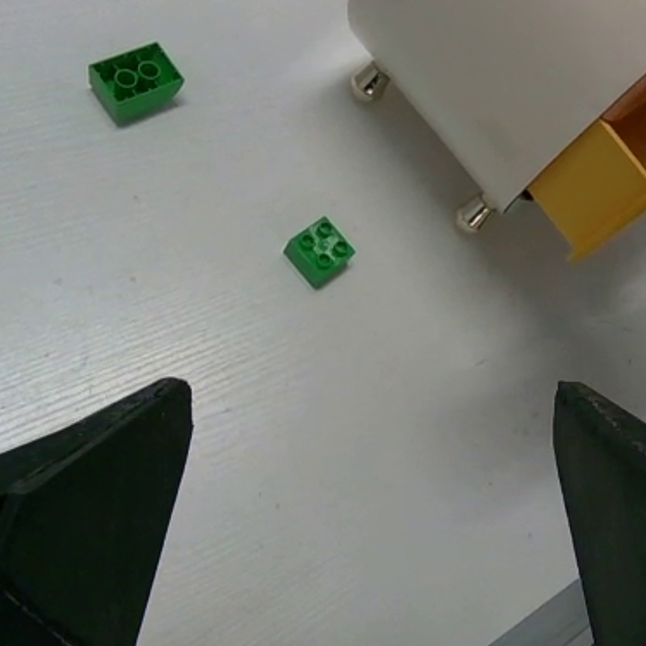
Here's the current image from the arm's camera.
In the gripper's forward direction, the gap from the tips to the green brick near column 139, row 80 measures 12.0 inches.
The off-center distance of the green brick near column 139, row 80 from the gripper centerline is 6.2 inches to the left.
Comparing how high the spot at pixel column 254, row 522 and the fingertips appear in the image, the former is lower.
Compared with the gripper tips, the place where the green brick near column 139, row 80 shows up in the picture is higher.
